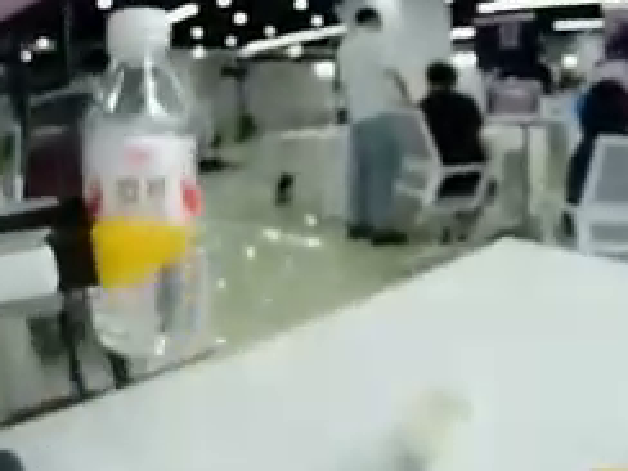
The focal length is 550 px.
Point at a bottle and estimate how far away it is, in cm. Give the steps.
Location: (140, 173)
Edge pixels: (85, 190), (200, 182)
Size in the image = sqrt((200 - 85)^2 + (190 - 182)^2) = 115 px
Actual size ≈ 5.7 cm
Distance from the camera = focal length * actual size / size in the image = 550 * 5.7 / 115 = 27.3 cm
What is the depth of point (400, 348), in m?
0.691
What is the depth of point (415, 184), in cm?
294.2
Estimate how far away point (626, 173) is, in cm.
189.4
